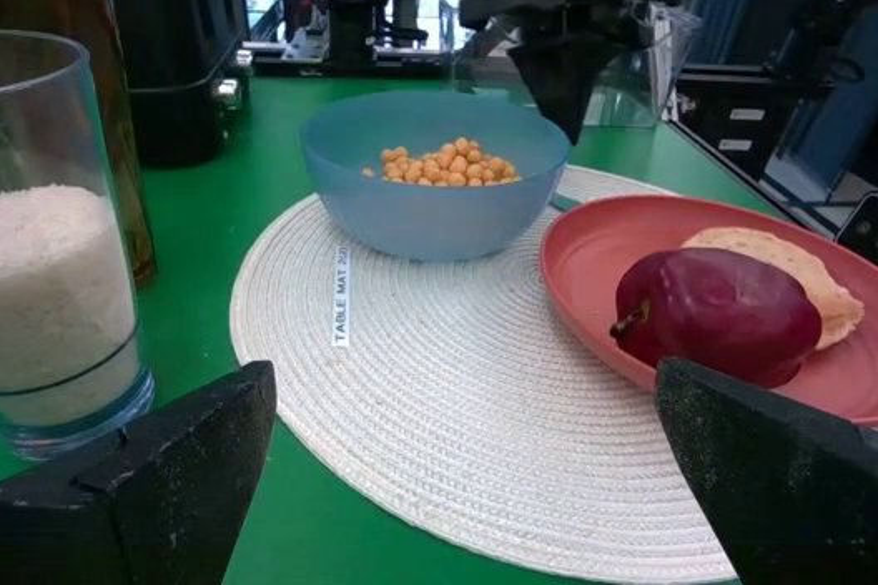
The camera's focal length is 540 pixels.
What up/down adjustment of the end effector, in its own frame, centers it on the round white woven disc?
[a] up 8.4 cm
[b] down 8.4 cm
[b] down 8.4 cm
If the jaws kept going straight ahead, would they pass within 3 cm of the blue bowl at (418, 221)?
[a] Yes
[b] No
[a] Yes
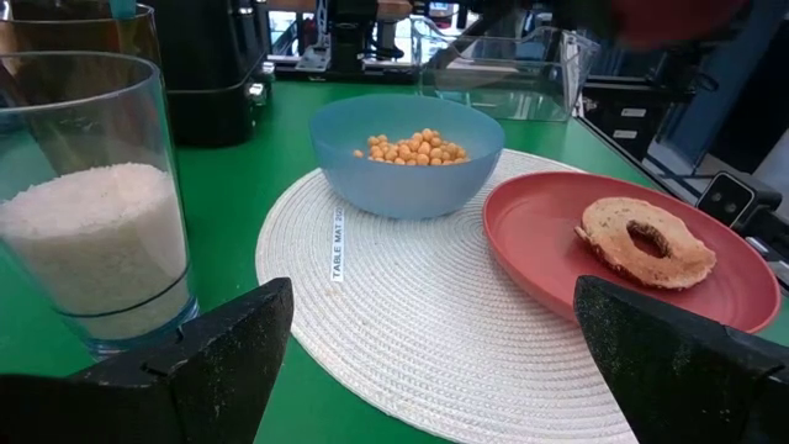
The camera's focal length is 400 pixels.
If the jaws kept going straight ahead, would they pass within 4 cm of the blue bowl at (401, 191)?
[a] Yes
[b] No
[a] Yes
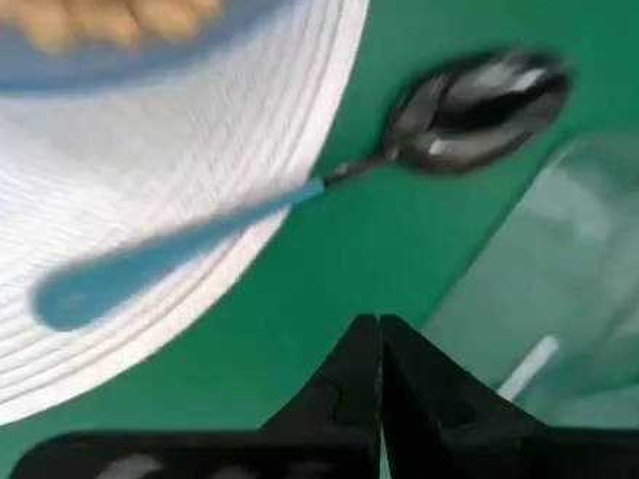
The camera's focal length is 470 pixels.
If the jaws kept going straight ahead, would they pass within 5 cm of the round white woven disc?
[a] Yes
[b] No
[b] No
